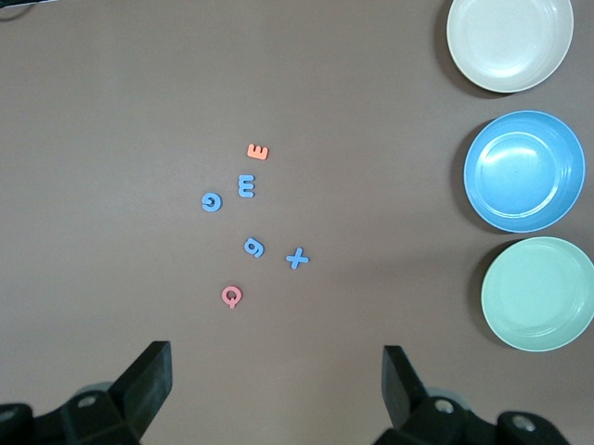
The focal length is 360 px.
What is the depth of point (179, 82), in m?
0.60
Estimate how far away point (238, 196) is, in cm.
61.3
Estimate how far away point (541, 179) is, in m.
0.60
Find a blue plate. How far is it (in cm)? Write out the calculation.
Position in the image: (524, 167)
Opposite edges: (480, 215), (568, 127)
Apparent span = √((568 - 480)² + (215 - 127)²) = 124 px
Physical span ≈ 19.5 cm
Distance from the camera = focal length × physical span / apparent span = 360 × 19.5 / 124 = 56.6 cm
